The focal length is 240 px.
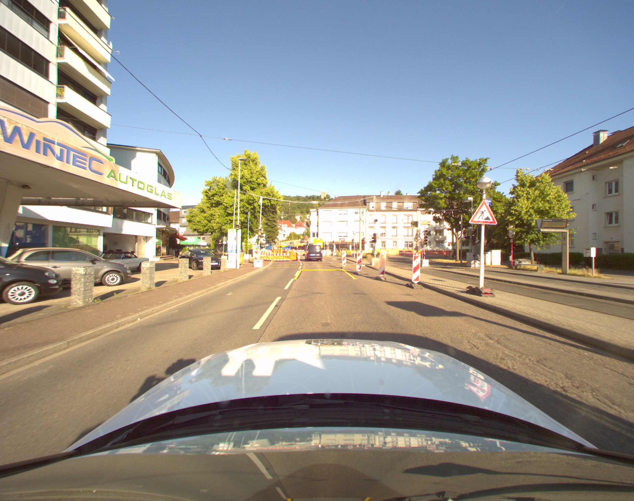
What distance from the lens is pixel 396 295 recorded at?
7684 mm

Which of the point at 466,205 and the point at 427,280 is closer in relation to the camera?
the point at 427,280

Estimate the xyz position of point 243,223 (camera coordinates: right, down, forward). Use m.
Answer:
(-10.00, -3.23, 30.19)

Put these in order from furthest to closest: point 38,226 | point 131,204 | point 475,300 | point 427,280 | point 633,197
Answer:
1. point 633,197
2. point 38,226
3. point 131,204
4. point 427,280
5. point 475,300

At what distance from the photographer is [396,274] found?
1316 centimetres

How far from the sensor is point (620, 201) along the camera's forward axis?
71.9ft

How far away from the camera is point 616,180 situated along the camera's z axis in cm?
2238

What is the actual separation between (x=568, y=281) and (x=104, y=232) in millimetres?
31460

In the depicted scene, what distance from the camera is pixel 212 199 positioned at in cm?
2878

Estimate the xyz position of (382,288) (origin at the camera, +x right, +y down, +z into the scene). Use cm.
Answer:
(232, 147, 908)

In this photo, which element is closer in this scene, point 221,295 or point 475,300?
point 475,300

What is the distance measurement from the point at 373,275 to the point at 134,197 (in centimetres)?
1273

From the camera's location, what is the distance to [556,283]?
33.7 ft

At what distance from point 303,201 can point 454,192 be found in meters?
16.5

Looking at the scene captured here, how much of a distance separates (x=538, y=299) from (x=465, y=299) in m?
1.90

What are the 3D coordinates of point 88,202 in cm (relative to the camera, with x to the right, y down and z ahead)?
(-1213, -241, 1234)

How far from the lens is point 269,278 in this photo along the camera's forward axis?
12.5 meters

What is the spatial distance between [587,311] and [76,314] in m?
11.7

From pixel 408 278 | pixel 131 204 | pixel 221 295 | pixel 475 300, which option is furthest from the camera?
pixel 131 204

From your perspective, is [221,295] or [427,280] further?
[427,280]

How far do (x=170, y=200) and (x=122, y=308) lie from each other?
716 cm

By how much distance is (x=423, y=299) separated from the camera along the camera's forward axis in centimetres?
712

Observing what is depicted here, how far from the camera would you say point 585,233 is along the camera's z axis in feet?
79.5
